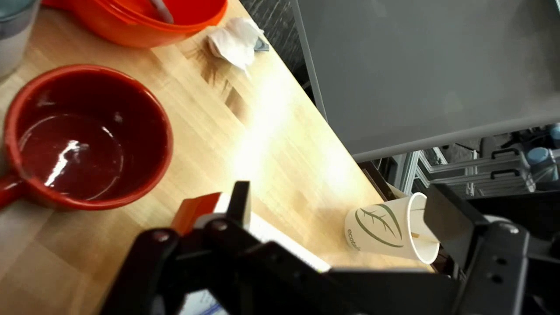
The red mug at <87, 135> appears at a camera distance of 26.1 cm.
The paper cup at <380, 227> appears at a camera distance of 42.7 cm.
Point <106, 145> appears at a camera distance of 26.9 cm.
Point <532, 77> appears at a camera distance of 105.5 cm.
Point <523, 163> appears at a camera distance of 226.6 cm.
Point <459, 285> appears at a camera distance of 8.2 cm.
